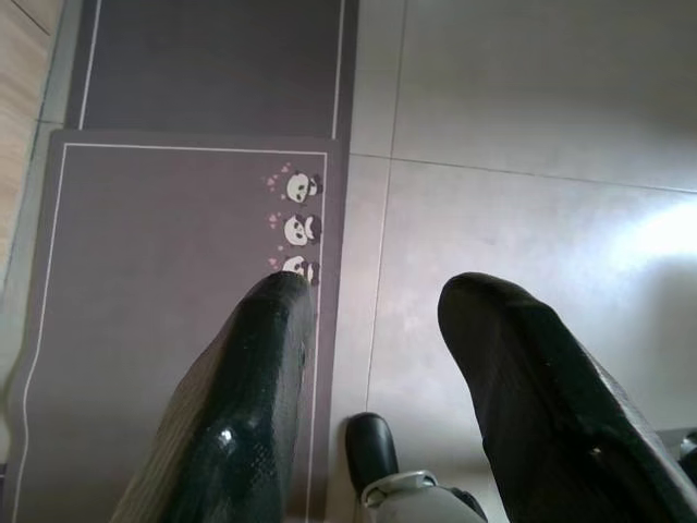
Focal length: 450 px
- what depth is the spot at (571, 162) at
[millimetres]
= 719
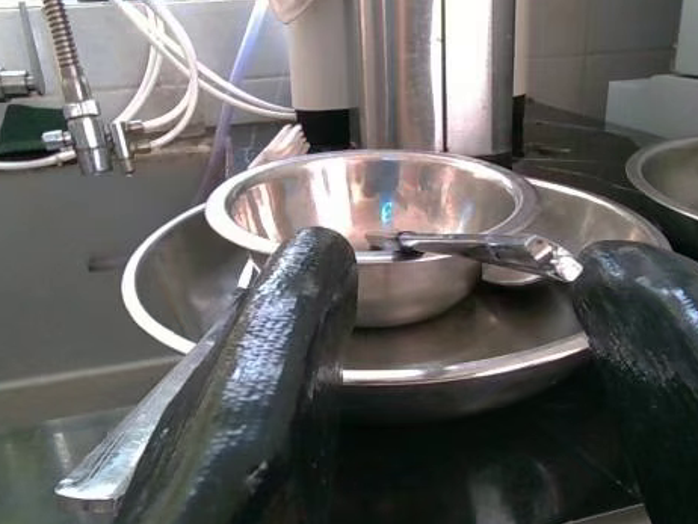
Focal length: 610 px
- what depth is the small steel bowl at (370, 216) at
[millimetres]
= 270
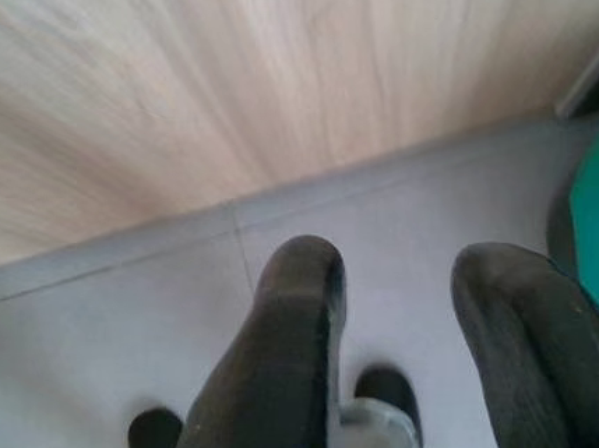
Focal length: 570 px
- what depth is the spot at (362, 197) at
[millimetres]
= 654
